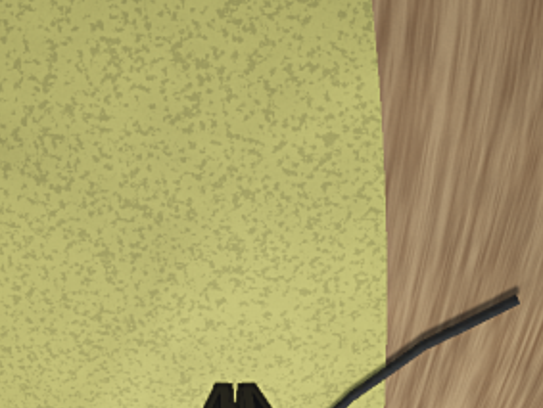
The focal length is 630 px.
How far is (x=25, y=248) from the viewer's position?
8.60 inches

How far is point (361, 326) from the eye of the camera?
24.9cm

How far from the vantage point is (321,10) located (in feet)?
0.628

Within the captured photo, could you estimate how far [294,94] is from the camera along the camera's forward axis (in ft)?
0.667

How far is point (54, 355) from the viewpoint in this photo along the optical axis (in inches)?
9.55

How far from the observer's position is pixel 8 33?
18.3 centimetres
